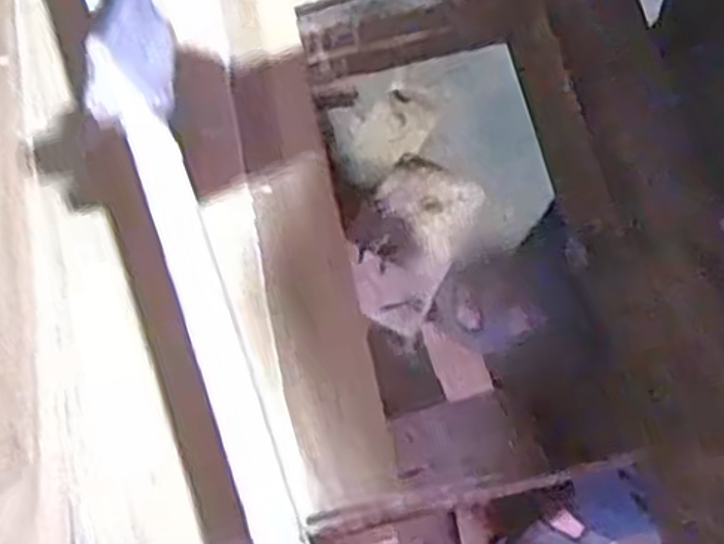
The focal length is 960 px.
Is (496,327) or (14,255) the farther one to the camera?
(496,327)

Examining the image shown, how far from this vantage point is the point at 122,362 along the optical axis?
545 millimetres

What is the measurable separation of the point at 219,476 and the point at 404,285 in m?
0.638

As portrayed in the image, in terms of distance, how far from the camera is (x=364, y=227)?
1.144 metres

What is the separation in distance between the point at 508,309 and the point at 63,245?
0.761 meters

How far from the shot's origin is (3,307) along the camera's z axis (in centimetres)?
54.3

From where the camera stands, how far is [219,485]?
0.527 m

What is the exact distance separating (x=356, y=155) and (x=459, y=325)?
0.939 ft

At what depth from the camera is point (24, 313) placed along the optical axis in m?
0.544

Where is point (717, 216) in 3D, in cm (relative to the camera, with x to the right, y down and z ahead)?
(21.2, -3.3, 56.8)

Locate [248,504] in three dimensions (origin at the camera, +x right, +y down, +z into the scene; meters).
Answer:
(-0.053, 0.109, 0.452)

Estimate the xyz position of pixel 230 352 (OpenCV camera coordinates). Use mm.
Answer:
(-67, 41, 489)

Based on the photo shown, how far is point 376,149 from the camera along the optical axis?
1325 mm

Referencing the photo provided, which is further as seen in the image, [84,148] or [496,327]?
[496,327]

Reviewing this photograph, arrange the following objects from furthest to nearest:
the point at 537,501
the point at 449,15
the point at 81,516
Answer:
1. the point at 537,501
2. the point at 449,15
3. the point at 81,516

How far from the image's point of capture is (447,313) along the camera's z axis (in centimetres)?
120.8

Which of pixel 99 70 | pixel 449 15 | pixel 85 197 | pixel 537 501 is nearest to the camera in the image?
pixel 99 70

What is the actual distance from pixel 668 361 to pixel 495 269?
682 mm

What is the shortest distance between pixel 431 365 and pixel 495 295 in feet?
0.430

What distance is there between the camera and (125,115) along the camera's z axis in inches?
18.58

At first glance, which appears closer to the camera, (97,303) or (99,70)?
(99,70)

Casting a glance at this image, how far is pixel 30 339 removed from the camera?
54.2 cm

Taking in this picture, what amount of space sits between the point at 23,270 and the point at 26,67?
0.417 feet
